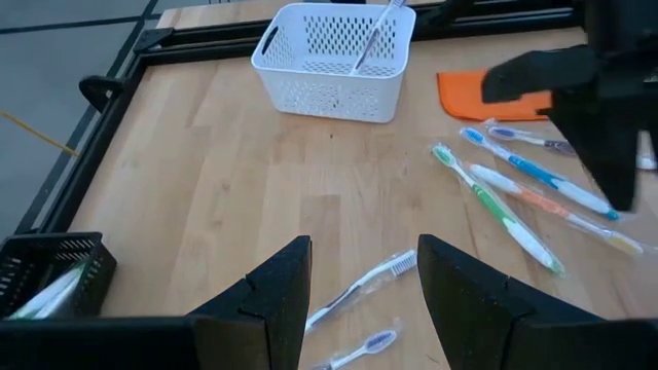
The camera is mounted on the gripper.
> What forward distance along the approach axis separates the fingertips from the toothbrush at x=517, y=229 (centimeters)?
~21.0 centimeters
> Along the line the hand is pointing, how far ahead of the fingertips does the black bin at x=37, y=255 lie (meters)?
~0.224 meters
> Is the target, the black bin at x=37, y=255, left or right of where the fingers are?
left
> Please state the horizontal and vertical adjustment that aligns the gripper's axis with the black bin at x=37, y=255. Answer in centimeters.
left by 34.1 centimeters, then down by 14.1 centimeters
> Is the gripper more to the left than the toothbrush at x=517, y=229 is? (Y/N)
Y
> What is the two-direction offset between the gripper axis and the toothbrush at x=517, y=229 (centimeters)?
right by 18.0 centimeters, then down by 10.1 centimeters
